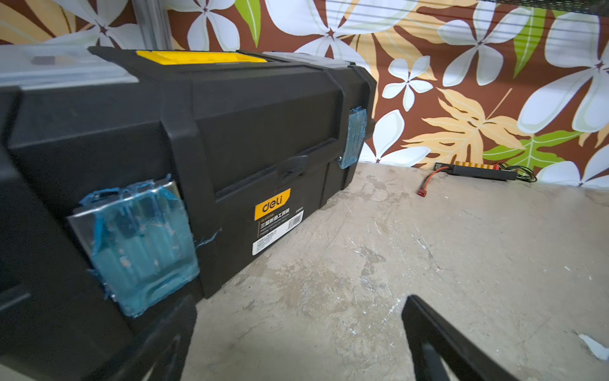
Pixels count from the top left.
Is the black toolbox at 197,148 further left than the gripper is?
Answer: yes
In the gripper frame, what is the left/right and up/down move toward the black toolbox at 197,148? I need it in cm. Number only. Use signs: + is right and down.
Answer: -6.1, -5.1
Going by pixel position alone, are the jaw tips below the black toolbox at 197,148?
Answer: yes
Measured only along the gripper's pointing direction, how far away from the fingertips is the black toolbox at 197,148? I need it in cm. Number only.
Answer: 5.8
